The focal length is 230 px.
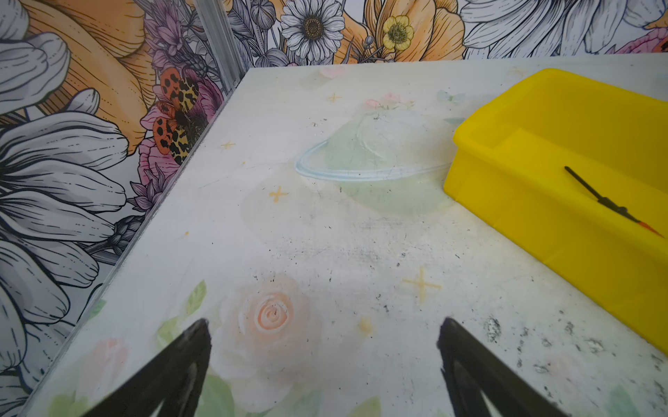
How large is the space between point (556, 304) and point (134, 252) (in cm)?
41.2

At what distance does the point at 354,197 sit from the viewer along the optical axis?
0.281 m

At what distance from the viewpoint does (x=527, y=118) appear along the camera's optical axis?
30.4 cm

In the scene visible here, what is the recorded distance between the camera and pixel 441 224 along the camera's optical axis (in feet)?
0.816

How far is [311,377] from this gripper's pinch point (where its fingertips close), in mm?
116

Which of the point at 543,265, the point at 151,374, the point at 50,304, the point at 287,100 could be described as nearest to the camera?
the point at 151,374

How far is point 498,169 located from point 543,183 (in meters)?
0.031

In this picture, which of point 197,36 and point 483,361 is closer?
point 483,361

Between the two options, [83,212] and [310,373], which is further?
[83,212]

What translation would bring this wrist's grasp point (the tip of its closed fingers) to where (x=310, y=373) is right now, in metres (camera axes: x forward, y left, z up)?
(0.088, 0.012, -0.075)

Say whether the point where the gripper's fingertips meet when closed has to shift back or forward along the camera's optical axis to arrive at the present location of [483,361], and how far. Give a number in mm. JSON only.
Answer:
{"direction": "back", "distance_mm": 22}

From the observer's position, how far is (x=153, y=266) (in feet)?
0.819

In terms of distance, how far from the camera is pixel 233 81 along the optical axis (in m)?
0.548

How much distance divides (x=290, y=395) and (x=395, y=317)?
9.9cm

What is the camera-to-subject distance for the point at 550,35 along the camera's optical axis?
430mm

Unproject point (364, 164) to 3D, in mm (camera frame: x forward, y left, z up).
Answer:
(312, -51, 46)

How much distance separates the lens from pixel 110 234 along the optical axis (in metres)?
0.302

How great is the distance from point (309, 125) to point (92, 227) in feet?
1.008

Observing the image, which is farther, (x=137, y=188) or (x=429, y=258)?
(x=137, y=188)

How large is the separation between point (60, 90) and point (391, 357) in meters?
0.405

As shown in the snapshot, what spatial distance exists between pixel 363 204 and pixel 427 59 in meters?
0.391

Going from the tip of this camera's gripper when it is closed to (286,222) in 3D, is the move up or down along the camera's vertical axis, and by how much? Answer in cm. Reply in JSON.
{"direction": "up", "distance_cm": 2.8}

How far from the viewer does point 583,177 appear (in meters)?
0.263

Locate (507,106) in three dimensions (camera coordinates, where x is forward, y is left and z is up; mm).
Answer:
(240, -186, 91)

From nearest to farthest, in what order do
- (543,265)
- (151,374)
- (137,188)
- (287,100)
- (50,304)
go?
1. (151,374)
2. (543,265)
3. (50,304)
4. (137,188)
5. (287,100)

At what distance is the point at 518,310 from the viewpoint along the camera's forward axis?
195mm

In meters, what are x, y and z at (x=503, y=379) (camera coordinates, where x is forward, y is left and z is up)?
(0.065, -0.050, -0.047)
